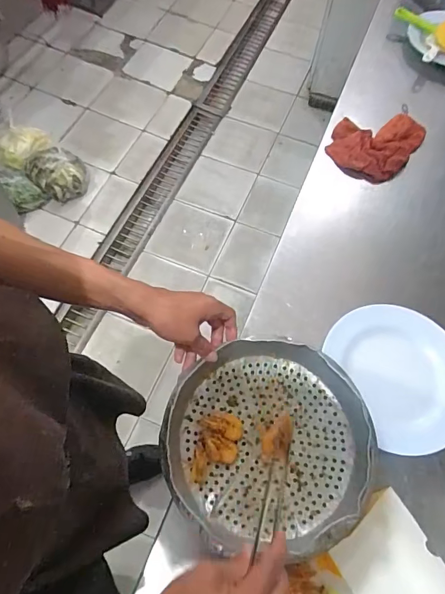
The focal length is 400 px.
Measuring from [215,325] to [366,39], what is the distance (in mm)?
911

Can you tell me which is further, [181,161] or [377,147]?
[181,161]

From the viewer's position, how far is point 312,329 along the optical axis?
0.695 m

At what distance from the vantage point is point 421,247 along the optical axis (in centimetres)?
74.2

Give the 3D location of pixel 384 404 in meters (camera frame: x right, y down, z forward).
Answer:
(0.235, 0.157, 0.585)

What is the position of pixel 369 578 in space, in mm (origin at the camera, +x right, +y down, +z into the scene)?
(172, 329, 471)

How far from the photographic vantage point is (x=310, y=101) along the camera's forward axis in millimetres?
2052

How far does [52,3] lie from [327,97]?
4.399ft

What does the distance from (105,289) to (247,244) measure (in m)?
1.401

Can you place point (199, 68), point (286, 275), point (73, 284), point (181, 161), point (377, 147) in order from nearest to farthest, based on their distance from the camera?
1. point (73, 284)
2. point (286, 275)
3. point (377, 147)
4. point (181, 161)
5. point (199, 68)

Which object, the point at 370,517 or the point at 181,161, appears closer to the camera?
the point at 370,517

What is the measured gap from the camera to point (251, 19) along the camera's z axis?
92.40 inches

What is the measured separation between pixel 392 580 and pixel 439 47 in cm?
107.2

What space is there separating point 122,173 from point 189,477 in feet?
5.229

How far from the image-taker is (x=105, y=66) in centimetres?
217.0

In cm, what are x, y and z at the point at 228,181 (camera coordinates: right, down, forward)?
(2.9, -54.4, 189.2)

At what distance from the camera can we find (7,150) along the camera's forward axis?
1697 millimetres

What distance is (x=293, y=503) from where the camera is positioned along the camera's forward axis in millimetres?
490

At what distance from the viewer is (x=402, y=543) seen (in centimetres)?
48.8

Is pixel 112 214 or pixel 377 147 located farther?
pixel 112 214

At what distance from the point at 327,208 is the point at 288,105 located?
1.638 meters

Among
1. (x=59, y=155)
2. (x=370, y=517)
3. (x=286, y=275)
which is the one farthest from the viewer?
(x=59, y=155)

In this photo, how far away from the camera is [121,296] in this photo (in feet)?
1.443
